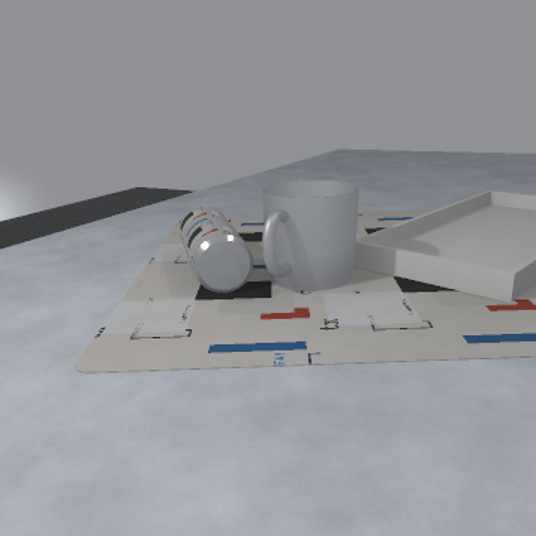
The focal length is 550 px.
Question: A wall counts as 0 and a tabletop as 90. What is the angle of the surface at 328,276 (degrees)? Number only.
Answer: 6

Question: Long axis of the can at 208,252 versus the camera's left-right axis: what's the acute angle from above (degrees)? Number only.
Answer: 76

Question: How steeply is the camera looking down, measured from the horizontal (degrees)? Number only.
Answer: 18

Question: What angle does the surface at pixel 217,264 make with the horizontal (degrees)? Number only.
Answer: 90

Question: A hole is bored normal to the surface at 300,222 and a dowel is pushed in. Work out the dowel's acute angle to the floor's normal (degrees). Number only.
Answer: 88

